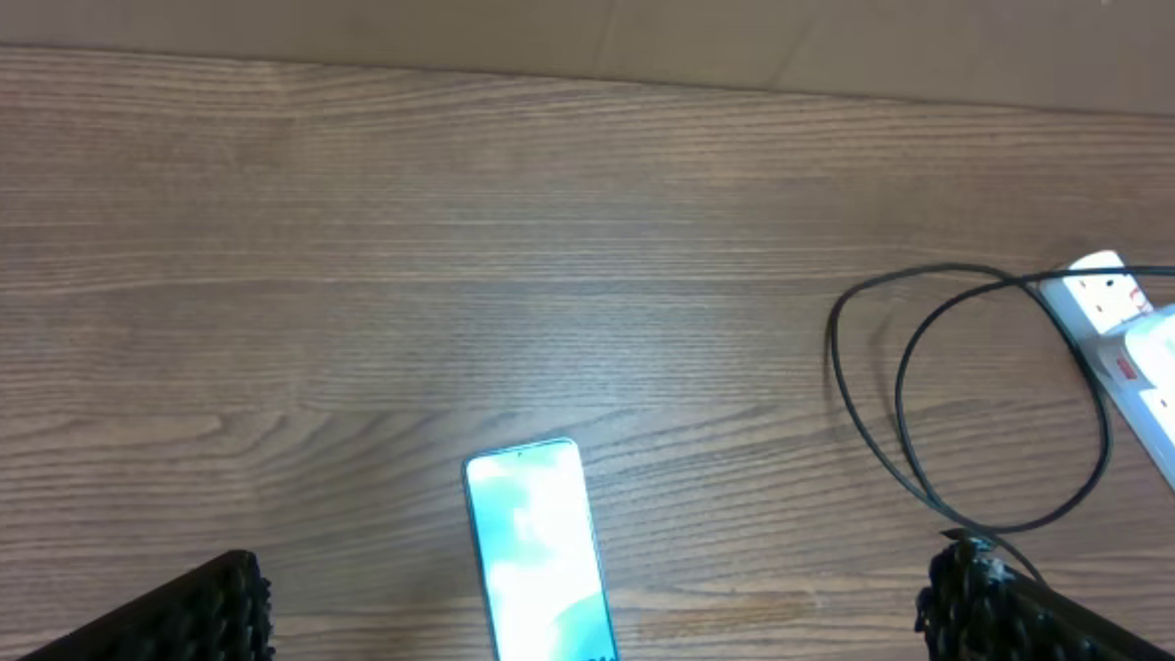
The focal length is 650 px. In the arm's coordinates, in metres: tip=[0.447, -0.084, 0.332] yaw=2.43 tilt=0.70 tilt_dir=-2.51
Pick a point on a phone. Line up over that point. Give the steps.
Phone: pixel (526, 483)
Spot straight below the gripper: (479, 522)
Offset right in the image ≈ 0.030 m
Offset up in the image ≈ 0.025 m
Image right, in the arm's axes = (cos(yaw), sin(yaw)) = (cos(2.43), sin(2.43)) = (-0.757, 0.653)
Image up, in the arm's axes = (-sin(yaw), cos(yaw)) = (-0.653, -0.757)
Move = offset right * image right + offset up * image up = 0.030 * (-0.757, 0.653) + 0.025 * (-0.653, -0.757) = (-0.039, 0.001) m
Target = tip + move = (0.447, -0.084) + (-0.039, 0.001) = (0.408, -0.083) m
Distance to move = sqrt((-0.039)^2 + 0.001^2) = 0.039 m
Lined up before moving (within 0.02 m)? 0.039 >= 0.02, so no
